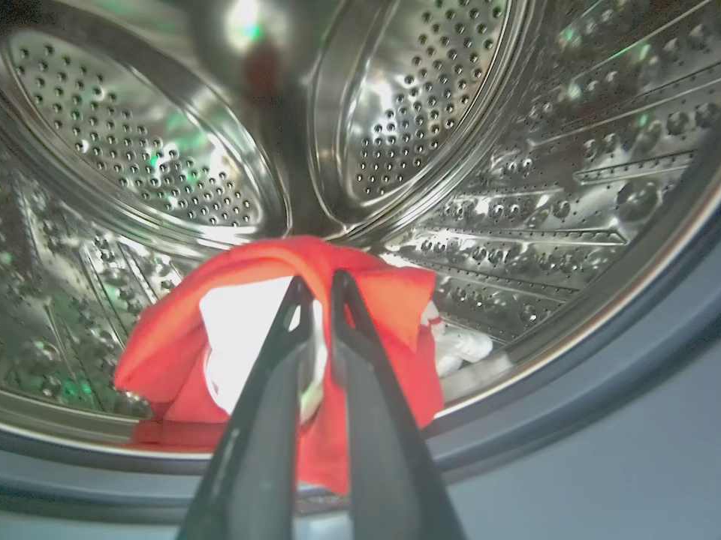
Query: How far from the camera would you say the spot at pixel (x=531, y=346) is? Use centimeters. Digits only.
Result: 19.7
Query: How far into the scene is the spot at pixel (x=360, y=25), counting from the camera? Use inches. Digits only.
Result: 13.1
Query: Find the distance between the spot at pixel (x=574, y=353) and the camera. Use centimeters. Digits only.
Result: 17.8
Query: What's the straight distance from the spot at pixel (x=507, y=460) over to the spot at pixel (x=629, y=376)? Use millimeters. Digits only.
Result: 65
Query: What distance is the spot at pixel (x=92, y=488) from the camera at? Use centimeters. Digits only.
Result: 16.9
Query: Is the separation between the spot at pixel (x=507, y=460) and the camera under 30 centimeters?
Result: yes
